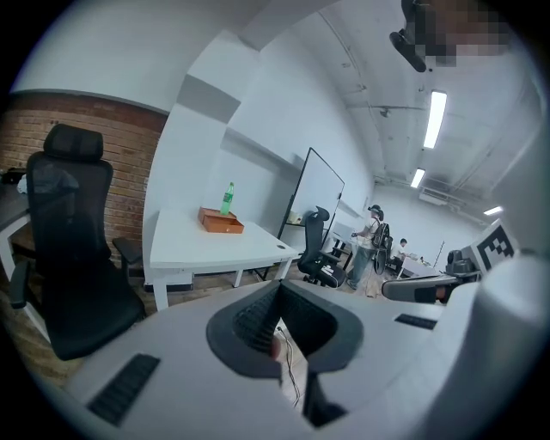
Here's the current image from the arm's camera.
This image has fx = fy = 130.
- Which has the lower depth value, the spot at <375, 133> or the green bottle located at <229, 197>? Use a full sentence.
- Checking the spot at <375, 133> against the green bottle located at <229, 197>, the one with less depth is the green bottle located at <229, 197>.
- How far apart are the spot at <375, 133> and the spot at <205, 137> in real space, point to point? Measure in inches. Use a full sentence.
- The vector from the spot at <375, 133> to the spot at <205, 137> has a length of 124.0 in.
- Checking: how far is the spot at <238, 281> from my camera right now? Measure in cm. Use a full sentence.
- In this image, the depth of the spot at <238, 281> is roughly 127.0 cm.
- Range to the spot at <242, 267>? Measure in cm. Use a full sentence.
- The spot at <242, 267> sits 56.5 cm from the camera.
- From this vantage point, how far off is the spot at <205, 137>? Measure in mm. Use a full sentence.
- The distance from the camera to the spot at <205, 137> is 743 mm.
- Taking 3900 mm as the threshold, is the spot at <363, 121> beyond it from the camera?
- No
